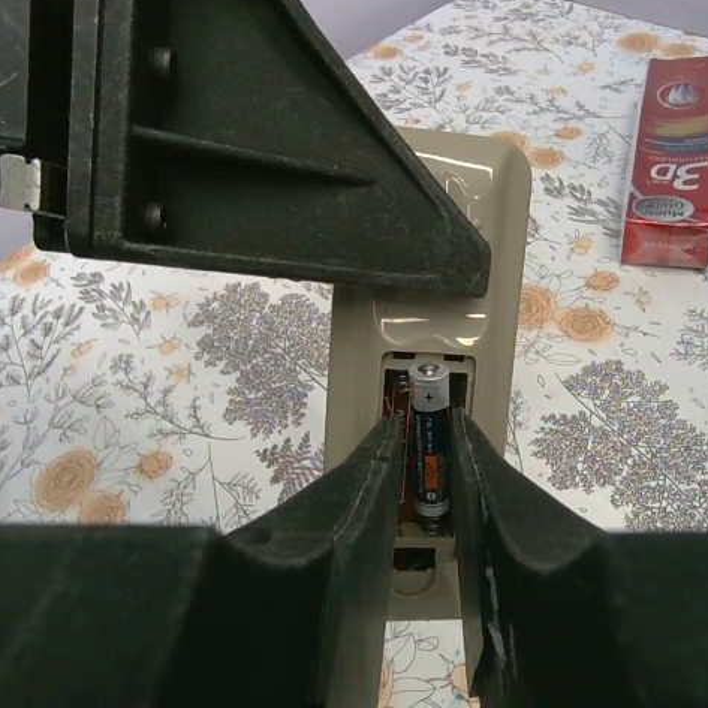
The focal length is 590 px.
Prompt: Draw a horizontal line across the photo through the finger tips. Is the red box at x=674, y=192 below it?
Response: No.

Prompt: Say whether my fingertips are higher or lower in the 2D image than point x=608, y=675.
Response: In the 2D image, the fingertips appear higher than point x=608, y=675.

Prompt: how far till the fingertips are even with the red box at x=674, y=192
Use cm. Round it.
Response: Along the gripper's pointing direction, the red box at x=674, y=192 lies ahead of the fingertips by 24 cm.

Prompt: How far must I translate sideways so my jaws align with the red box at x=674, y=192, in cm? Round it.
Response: The arm's lateral step to align the jaws with the red box at x=674, y=192 is 16 cm to the right.

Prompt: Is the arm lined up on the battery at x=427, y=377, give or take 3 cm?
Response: yes

